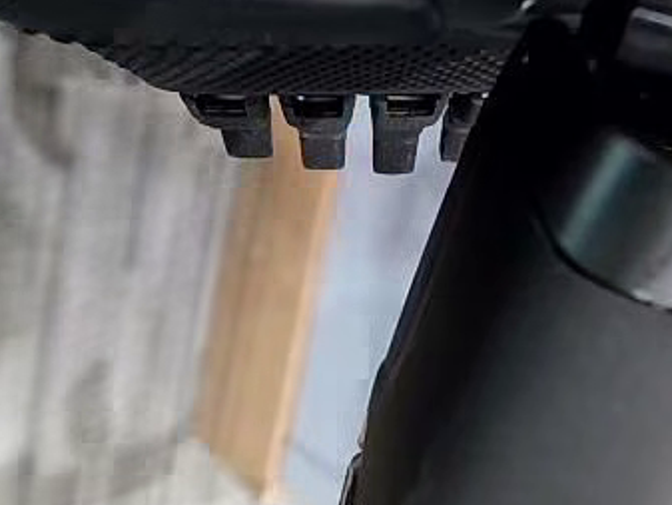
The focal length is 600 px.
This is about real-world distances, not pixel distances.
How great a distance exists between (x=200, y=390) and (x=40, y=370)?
18.1 cm

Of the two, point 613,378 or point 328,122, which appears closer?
point 613,378

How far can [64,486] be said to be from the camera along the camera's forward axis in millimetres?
752

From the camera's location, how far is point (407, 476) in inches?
2.69

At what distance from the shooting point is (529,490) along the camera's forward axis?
0.062m

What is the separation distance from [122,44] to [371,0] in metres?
0.035

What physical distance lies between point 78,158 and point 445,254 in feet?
2.161

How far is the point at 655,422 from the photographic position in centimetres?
5.6

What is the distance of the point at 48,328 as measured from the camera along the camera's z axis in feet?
2.248

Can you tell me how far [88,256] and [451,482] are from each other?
0.687 m

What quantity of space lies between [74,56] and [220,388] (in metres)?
0.397

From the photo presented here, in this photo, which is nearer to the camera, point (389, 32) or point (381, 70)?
point (389, 32)

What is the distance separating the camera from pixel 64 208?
2.156 feet

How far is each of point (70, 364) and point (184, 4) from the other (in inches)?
28.61

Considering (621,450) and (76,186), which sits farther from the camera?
(76,186)

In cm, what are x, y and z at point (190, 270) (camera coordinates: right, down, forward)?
(-18.1, 2.3, 77.0)

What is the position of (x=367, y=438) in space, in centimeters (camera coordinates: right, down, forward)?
(0.4, 2.3, 7.7)

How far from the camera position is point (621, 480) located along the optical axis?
0.059 meters

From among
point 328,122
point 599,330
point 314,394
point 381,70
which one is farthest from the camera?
point 314,394

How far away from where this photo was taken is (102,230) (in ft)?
2.257

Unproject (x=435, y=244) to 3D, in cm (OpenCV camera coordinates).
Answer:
(1.1, -0.1, 6.4)

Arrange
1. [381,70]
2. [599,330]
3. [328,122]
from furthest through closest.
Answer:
[328,122] → [381,70] → [599,330]

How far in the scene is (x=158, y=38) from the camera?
6.6 centimetres
